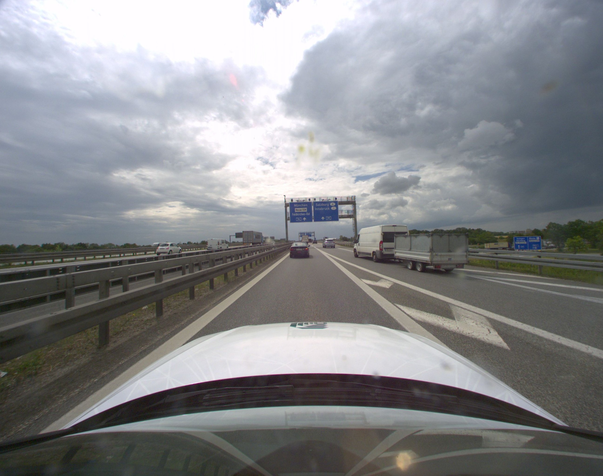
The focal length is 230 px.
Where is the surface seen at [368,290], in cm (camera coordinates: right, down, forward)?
(185, 156, 660)

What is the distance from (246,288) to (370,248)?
35.0ft

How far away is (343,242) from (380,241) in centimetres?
3899

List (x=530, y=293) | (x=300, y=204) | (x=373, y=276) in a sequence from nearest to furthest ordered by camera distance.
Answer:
(x=530, y=293)
(x=373, y=276)
(x=300, y=204)

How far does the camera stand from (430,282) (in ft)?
25.8

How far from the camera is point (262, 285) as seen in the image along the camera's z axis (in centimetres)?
774

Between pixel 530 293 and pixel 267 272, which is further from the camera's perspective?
pixel 267 272

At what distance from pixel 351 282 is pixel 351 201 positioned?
1644 inches

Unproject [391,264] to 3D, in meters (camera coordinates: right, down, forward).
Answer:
(5.10, 1.64, 13.41)

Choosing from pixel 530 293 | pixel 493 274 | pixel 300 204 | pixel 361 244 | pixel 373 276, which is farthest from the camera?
pixel 300 204

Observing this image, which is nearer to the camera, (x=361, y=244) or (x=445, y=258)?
(x=445, y=258)

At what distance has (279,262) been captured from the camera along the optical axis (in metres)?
15.0

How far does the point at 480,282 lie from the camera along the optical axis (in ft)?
25.6

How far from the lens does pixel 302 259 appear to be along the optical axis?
57.6 feet

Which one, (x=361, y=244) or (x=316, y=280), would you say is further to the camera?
(x=361, y=244)

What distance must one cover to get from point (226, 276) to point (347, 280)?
473cm

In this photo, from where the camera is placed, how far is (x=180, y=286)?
505 centimetres

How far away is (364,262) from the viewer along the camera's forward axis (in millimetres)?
14944

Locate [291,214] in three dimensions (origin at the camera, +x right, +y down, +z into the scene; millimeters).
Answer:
(-3019, -4473, 46821)

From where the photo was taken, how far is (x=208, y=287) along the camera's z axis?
7.75m

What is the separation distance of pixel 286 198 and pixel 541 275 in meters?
41.3

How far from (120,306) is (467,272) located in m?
12.1

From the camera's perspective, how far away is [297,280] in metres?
8.32
